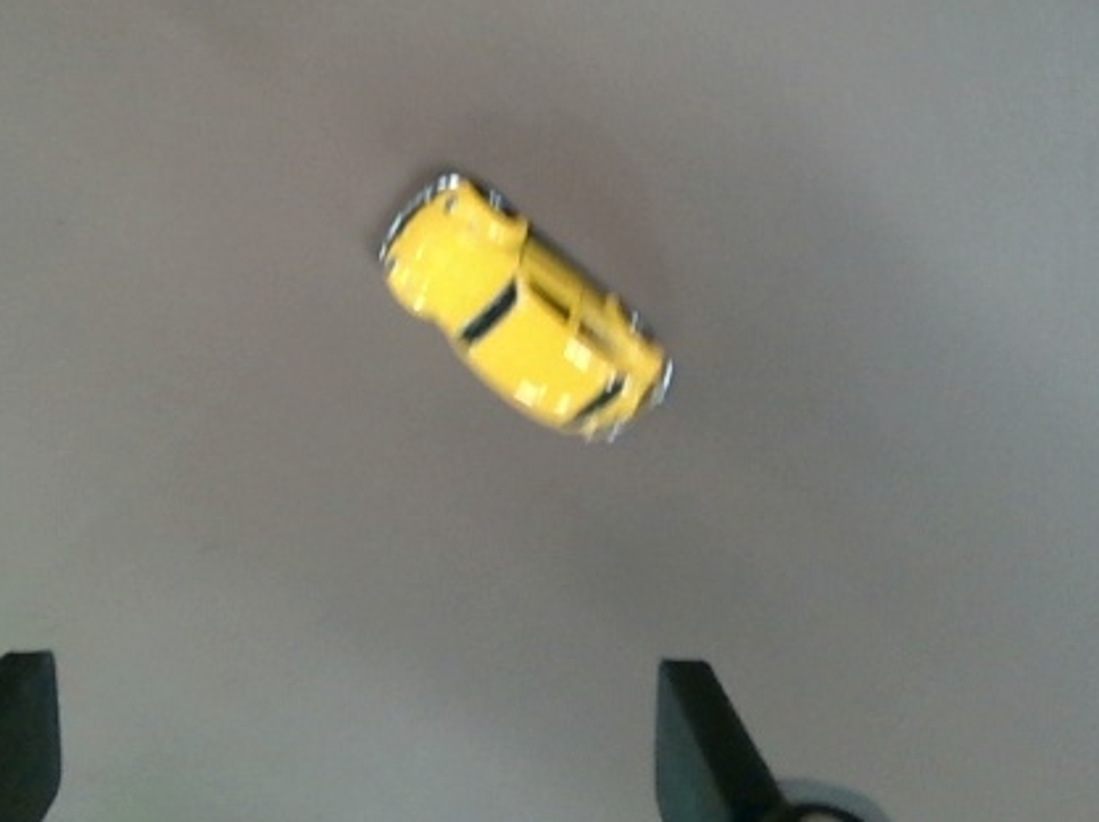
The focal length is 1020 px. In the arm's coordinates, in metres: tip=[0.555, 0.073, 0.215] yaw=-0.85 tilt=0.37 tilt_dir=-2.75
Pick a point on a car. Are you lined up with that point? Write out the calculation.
Car: at (560, 346)
Going straight down, the gripper lands at: (464, 233)
Gap right in the image ≈ 0.033 m
Gap up in the image ≈ -0.034 m
Image right, in the arm's axes = (cos(yaw), sin(yaw)) = (cos(-0.85), sin(-0.85)) = (0.660, -0.751)
Image up, in the arm's axes = (-sin(yaw), cos(yaw)) = (0.751, 0.660)
Move = gap right × image right + gap up × image up = 0.033 × (0.660, -0.751) + (-0.034) × (0.751, 0.660) = (-0.004, -0.047) m
Target = tip + move = (0.555, 0.073) + (-0.004, -0.047) = (0.551, 0.026) m
Distance to move = √((-0.004)² + (-0.047)²) = 0.047 m
Lined up (within 0.02 m)? 0.047 ≥ 0.02, so no
